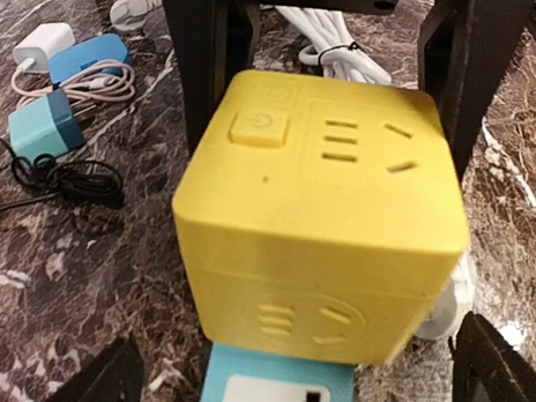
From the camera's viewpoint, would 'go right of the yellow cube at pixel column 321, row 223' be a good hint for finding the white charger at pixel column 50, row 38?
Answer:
No.
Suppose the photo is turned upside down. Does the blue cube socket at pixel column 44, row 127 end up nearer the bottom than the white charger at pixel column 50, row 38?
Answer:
No.
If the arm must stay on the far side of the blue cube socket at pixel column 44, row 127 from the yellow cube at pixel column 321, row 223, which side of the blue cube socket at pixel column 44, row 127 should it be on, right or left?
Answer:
Left.
